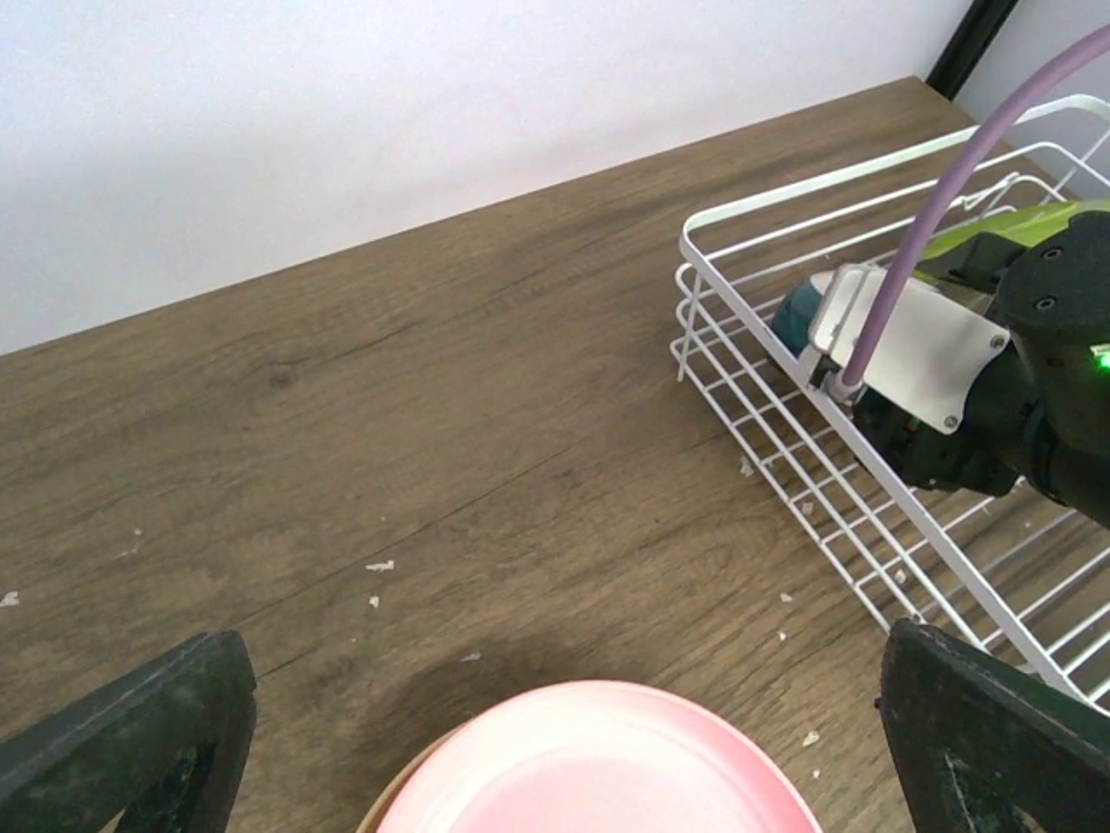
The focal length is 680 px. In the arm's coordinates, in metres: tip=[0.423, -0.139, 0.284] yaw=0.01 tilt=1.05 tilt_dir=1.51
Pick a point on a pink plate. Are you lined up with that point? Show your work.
Pink plate: at (599, 755)
Going straight down, the gripper lands at: (501, 818)
Offset right in the image: about 0.042 m
Offset up in the image: about 0.025 m
Image right, in the arm's axes = (cos(yaw), sin(yaw)) = (cos(0.01), sin(0.01)) = (1.000, 0.010)
Image up, in the arm's axes = (-sin(yaw), cos(yaw)) = (-0.010, 1.000)
Move = offset right * image right + offset up * image up = 0.042 * (1.000, 0.010) + 0.025 * (-0.010, 1.000) = (0.042, 0.025) m
New position = tip + move = (0.423, -0.139) + (0.042, 0.025) = (0.465, -0.114) m
Distance to move = sqrt(0.042^2 + 0.025^2) = 0.049 m
Lined up (within 0.02 m)? 0.049 >= 0.02, so no
